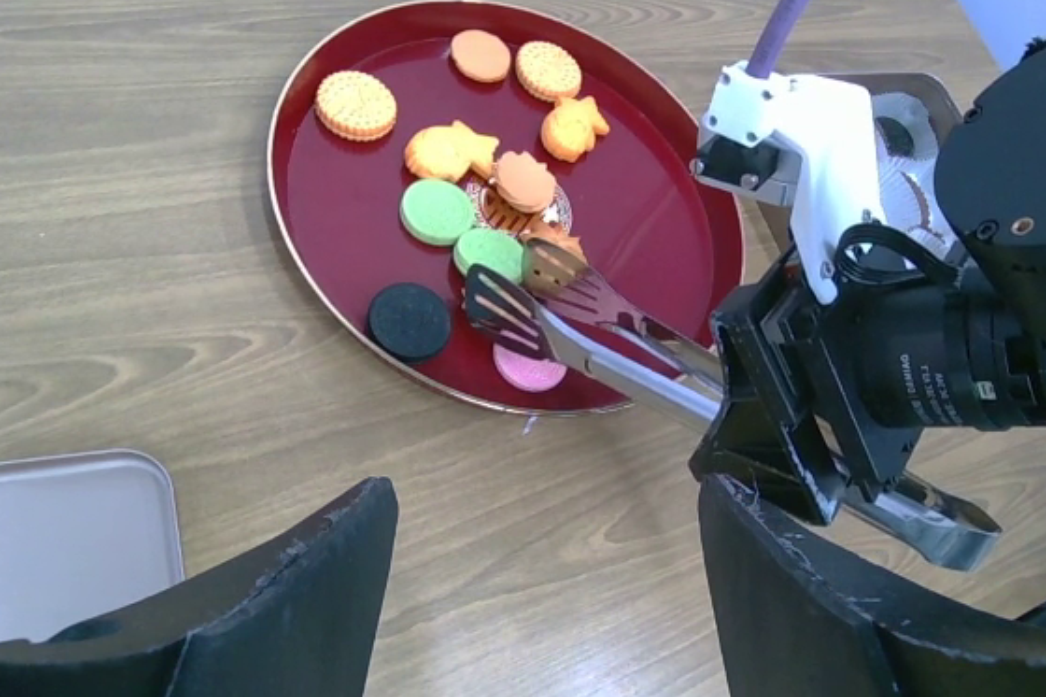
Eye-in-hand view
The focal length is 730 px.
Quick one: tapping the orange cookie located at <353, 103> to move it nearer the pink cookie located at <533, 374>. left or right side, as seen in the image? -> Left.
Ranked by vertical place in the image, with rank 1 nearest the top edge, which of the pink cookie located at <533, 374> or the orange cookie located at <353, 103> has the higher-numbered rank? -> The pink cookie.
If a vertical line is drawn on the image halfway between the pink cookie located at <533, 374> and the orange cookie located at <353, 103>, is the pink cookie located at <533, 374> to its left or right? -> Right.
